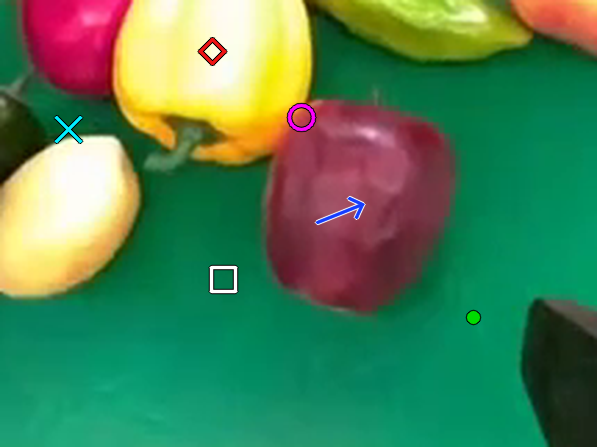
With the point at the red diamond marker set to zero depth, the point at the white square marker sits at 5.2 centimetres.
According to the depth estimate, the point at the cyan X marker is 43.8 centimetres from the camera.
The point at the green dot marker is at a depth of 35.7 centimetres.
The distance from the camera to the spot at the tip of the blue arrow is 31.8 centimetres.
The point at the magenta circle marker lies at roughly 33.6 centimetres from the camera.
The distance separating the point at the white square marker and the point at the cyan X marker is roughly 11.7 centimetres.
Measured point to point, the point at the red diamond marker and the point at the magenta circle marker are 4.3 centimetres apart.
